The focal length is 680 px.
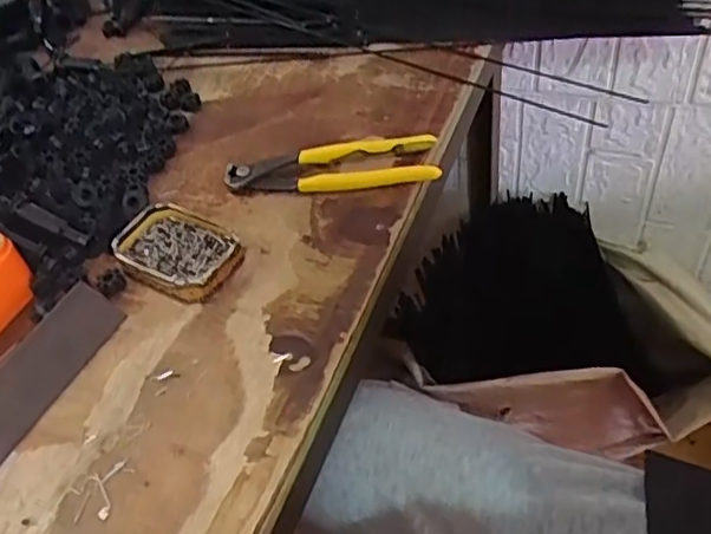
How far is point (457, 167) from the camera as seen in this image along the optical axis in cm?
85.3

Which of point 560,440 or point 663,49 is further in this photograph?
point 560,440

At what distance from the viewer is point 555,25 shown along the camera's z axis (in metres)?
0.655

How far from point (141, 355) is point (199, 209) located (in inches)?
5.38

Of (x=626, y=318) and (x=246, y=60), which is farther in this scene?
(x=626, y=318)

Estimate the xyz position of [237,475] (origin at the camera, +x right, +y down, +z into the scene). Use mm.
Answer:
(-65, 116, 380)

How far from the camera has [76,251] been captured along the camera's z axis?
0.497 metres

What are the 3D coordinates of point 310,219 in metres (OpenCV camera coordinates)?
(-0.034, -0.036, 0.510)

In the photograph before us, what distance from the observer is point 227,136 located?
0.586m

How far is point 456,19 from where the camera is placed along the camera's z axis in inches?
27.32

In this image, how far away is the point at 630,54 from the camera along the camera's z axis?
0.662 metres

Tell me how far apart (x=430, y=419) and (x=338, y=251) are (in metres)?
0.132

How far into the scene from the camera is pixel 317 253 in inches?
19.09

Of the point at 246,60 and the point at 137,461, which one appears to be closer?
the point at 137,461

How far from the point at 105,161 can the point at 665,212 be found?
0.615 metres

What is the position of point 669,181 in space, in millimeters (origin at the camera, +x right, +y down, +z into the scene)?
(348, -95, 759)

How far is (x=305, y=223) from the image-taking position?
19.92 inches

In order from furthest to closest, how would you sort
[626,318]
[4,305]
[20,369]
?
[626,318] > [4,305] > [20,369]

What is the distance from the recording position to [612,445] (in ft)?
2.718

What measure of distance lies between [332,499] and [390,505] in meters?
0.040

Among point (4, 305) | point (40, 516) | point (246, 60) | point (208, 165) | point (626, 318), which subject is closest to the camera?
point (40, 516)

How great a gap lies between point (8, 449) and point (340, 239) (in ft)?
0.814

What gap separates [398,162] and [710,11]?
0.316 metres
